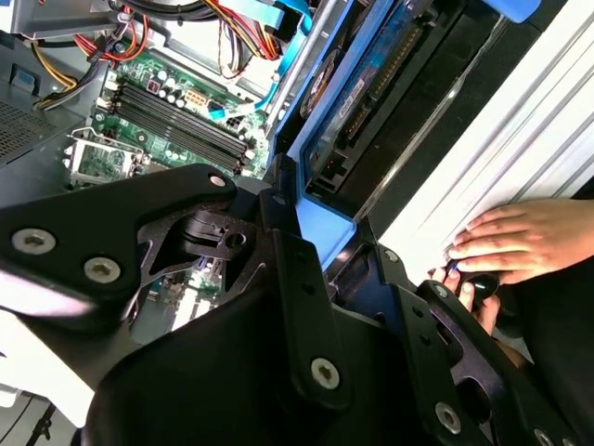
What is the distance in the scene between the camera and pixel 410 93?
0.397 feet

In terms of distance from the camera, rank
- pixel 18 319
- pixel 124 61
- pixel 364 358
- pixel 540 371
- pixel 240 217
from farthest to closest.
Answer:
pixel 540 371
pixel 124 61
pixel 240 217
pixel 364 358
pixel 18 319

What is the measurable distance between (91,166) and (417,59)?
1.233 feet

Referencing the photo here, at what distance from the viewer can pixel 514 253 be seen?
412mm

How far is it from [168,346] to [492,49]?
0.213 m

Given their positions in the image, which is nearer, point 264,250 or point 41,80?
point 264,250

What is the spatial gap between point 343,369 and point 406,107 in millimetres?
91

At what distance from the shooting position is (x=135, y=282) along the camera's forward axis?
67mm

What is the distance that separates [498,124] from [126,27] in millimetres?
378

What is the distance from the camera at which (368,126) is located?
128 mm

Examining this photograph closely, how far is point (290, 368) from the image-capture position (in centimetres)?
6.3

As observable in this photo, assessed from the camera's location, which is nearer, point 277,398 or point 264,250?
point 277,398

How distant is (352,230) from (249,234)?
4.4 cm

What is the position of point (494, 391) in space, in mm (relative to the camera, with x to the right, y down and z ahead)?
(50, 43, 92)

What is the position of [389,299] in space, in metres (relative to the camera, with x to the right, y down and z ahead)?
(0.026, 0.021, 0.101)

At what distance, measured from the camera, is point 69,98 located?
0.348 metres

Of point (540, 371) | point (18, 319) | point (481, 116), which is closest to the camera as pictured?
point (18, 319)

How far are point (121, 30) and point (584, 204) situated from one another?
518mm

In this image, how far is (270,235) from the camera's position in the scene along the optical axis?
95mm

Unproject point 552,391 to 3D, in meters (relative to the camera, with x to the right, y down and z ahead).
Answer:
(0.391, 0.259, 0.553)

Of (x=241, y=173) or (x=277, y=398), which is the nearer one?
(x=277, y=398)

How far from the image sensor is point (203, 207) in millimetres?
99

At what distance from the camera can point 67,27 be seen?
0.242 m
